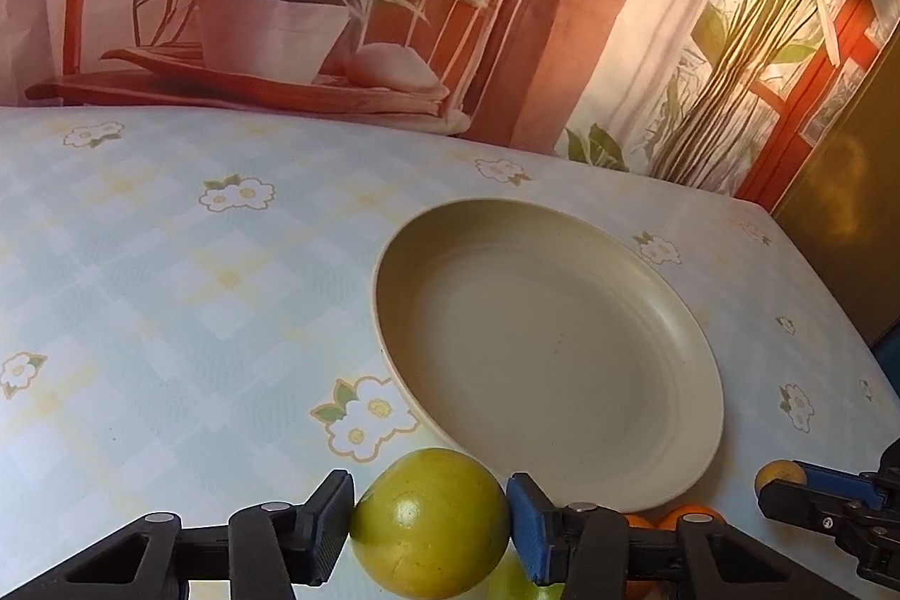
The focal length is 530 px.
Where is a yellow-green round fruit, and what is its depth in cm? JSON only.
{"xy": [431, 520], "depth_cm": 12.4}
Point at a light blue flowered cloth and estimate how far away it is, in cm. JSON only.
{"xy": [84, 318], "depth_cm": 21.0}
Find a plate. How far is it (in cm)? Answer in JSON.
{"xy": [544, 361], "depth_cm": 26.6}
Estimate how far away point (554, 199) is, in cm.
37.9
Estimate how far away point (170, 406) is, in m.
0.200
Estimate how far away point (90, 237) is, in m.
0.240
